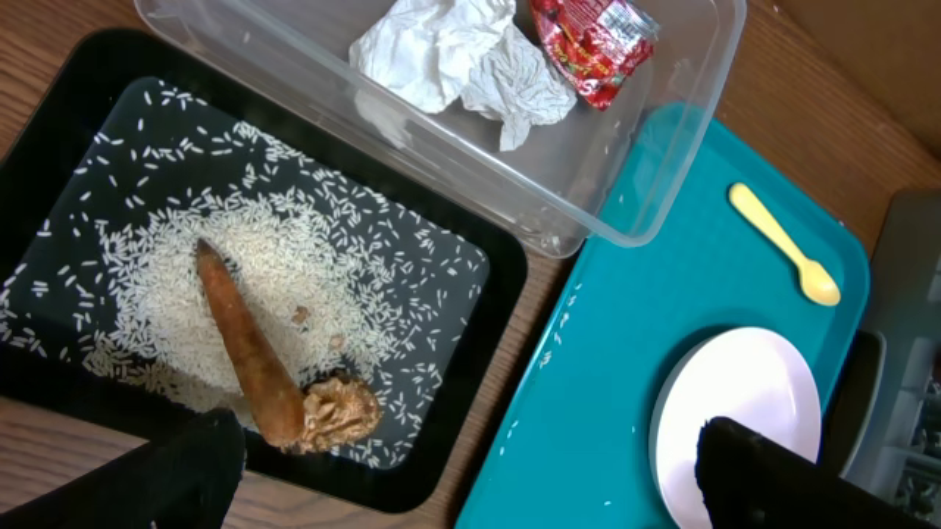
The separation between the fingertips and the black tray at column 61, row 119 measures 27.9 cm.
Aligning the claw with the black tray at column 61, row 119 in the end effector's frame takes 21.1 cm left and 3.3 cm up.
